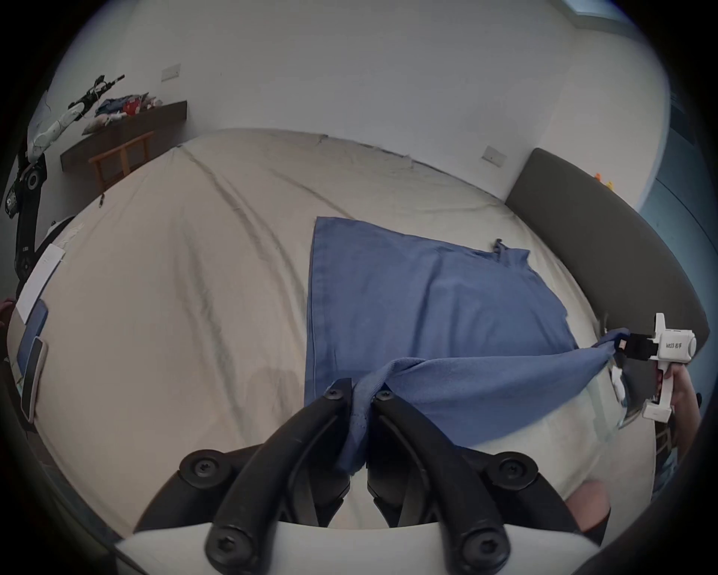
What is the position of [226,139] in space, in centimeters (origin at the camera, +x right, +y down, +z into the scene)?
(-62.0, -69.3, 70.3)

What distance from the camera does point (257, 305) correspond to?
0.246 m

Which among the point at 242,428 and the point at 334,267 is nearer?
the point at 242,428

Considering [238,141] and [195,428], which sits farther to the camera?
[238,141]

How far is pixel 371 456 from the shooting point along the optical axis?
0.259 ft

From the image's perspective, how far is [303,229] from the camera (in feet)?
1.212

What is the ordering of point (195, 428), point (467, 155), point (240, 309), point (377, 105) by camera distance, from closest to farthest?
1. point (195, 428)
2. point (240, 309)
3. point (377, 105)
4. point (467, 155)

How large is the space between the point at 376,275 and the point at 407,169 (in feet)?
2.600

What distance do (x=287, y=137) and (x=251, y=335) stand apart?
1.022 meters

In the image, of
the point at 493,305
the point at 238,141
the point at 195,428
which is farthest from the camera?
the point at 238,141

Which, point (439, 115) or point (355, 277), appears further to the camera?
point (439, 115)

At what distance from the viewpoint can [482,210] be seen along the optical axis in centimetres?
80.0

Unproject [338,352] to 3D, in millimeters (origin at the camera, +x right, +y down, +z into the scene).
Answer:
(-23, 72, 235)

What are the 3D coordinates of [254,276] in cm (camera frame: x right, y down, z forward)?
(-14.6, -1.8, 27.4)

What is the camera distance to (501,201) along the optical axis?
3.895 ft

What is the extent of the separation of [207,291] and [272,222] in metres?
0.184

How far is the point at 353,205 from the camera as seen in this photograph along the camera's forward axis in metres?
0.479

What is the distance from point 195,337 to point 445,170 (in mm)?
1431

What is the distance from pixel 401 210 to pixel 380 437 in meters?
0.533

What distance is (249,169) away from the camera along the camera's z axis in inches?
19.80

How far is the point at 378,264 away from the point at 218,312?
25.3 centimetres

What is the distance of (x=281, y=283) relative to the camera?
0.277 meters

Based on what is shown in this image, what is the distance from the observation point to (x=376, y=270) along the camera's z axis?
34.3 cm
